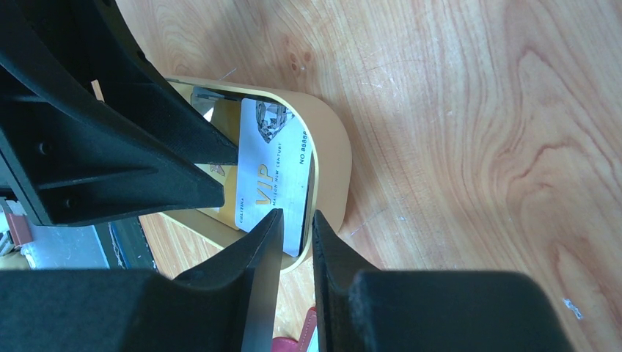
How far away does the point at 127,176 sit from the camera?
0.148 m

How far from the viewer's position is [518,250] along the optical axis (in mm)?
143

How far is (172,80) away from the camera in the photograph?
0.205 meters

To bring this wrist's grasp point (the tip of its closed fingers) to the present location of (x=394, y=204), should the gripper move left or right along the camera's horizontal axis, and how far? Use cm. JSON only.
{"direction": "right", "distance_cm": 5.4}

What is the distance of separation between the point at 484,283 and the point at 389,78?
0.145 metres

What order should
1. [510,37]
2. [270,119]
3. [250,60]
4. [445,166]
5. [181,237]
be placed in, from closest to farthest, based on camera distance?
[510,37], [445,166], [270,119], [250,60], [181,237]

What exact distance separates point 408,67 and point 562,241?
0.337 ft

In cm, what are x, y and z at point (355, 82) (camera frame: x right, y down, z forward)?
(2.6, -5.0, 17.3)

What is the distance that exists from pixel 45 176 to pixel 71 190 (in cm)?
1.7

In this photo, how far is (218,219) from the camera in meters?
0.228

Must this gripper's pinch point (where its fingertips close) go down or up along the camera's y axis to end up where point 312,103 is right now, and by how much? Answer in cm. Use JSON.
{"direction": "up", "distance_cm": 5.7}

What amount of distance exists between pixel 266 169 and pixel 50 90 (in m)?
0.103

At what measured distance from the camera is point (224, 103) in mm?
198

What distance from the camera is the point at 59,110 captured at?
12.0 centimetres

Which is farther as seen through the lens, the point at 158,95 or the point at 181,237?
the point at 181,237

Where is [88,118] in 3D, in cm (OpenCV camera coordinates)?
(-8.9, -2.3, 12.7)

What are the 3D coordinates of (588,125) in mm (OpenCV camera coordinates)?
(108, -19, 121)

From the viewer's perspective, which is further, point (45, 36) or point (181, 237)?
point (181, 237)

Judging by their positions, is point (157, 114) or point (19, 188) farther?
point (157, 114)

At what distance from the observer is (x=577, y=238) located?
130mm

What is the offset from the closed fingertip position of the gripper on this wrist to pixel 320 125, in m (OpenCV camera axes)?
(0.012, -0.044, 0.009)

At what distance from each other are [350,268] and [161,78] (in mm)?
161

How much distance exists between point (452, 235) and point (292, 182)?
0.088 meters

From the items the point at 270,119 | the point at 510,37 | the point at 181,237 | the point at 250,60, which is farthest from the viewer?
the point at 181,237

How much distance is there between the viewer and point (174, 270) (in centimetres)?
33.0

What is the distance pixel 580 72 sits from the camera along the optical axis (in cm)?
11.9

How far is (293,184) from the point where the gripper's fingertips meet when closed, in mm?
31
